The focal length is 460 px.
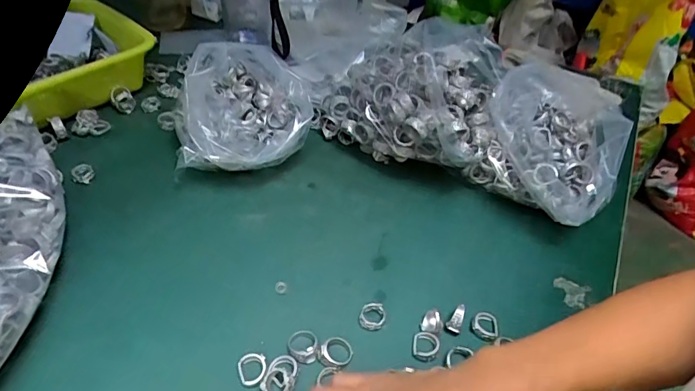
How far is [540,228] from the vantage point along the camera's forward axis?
49.5 centimetres

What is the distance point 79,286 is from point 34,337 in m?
0.053

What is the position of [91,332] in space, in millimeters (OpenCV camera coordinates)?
(-216, 115, 387)

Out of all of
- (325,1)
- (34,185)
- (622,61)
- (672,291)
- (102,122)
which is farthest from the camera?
(622,61)

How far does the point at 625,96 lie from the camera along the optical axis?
69.2cm

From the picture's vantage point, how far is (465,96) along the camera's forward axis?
48.5cm

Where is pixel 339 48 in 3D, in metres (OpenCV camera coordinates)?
(-0.012, -0.215, 0.674)

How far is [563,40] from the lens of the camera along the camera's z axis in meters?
1.630

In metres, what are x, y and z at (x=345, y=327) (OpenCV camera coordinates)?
(-0.001, 0.113, 0.391)

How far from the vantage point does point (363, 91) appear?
0.537 metres

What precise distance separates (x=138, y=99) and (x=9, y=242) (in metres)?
0.273

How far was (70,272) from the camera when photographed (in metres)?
0.424

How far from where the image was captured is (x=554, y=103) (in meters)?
0.495

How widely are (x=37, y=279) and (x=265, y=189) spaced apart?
224 millimetres

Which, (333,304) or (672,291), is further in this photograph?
(333,304)

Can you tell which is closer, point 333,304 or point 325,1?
point 333,304

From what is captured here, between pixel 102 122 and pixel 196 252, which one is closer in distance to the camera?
pixel 196 252

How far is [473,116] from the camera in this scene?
1.635 feet

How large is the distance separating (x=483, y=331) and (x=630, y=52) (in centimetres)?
120.9

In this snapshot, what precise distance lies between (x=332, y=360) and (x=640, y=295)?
23.7cm

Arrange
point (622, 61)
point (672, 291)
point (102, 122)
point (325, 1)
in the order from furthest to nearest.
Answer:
point (622, 61) → point (325, 1) → point (102, 122) → point (672, 291)

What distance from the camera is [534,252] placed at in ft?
1.536

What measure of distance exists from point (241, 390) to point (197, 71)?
1.069ft
